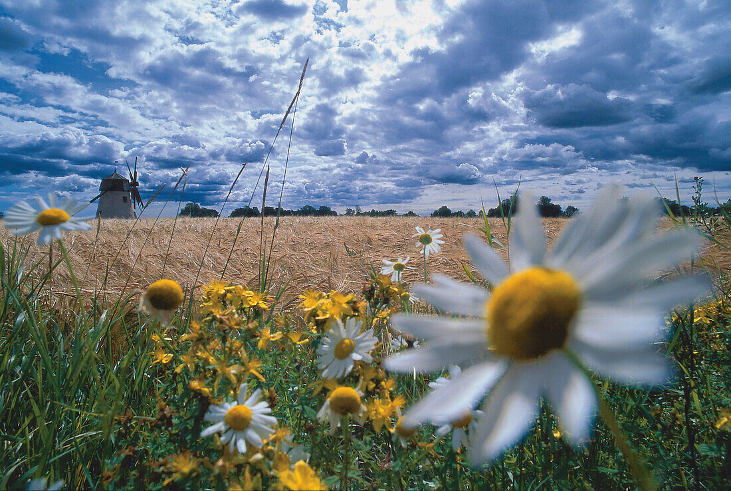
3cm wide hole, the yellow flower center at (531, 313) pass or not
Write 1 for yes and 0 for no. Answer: 1
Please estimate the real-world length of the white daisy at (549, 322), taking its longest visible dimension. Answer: Roughly 4.4cm
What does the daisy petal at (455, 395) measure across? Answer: Roughly 0.5cm
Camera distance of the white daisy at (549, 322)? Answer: Roughly 5.6cm
